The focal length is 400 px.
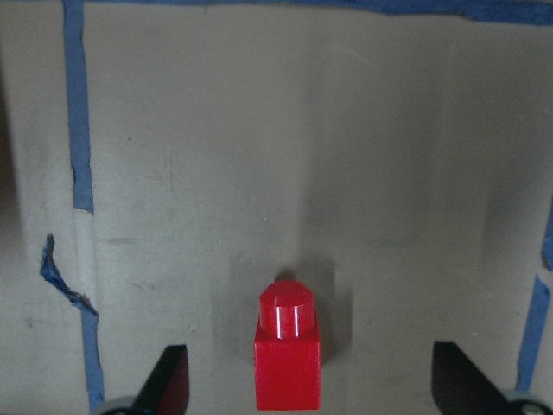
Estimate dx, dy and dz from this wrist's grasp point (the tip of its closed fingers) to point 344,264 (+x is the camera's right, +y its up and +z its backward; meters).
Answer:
(0.022, 0.028, -0.048)

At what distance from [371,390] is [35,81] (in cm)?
23.7

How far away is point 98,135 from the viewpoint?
19.7 cm

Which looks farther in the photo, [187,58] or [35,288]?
[35,288]

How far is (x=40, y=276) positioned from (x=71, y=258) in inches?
0.84

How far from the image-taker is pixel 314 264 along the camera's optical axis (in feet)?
0.69

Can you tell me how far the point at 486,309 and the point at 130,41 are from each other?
0.727 feet

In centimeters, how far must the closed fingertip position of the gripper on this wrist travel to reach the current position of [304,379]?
3.8

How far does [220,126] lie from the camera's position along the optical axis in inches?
7.61

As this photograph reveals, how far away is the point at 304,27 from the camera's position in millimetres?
181

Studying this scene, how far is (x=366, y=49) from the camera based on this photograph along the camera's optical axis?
0.18 m

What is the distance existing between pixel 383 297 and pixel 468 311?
0.150 feet

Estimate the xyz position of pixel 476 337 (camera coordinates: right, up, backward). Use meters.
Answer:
(0.106, -0.070, -0.215)

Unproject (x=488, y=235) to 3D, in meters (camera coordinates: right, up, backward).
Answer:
(0.105, -0.014, -0.201)

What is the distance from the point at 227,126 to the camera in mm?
193

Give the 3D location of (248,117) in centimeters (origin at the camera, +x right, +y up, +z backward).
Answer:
(-1.4, 4.3, -19.2)

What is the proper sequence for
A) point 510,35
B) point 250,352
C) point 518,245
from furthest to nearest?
point 250,352 > point 518,245 > point 510,35

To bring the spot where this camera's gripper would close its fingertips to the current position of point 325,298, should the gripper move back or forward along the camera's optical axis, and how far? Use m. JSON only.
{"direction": "forward", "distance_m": 0.053}

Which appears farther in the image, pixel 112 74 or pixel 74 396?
pixel 74 396

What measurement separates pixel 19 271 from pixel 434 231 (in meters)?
0.22

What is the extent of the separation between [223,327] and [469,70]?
177 mm

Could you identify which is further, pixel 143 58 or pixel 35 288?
pixel 35 288

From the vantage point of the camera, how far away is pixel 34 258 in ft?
0.70

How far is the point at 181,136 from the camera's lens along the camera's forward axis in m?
0.20

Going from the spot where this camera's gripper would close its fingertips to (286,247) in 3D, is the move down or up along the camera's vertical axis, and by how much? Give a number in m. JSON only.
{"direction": "up", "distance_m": 0.037}

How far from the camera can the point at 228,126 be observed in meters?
0.19

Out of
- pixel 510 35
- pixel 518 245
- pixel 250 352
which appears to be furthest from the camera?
pixel 250 352
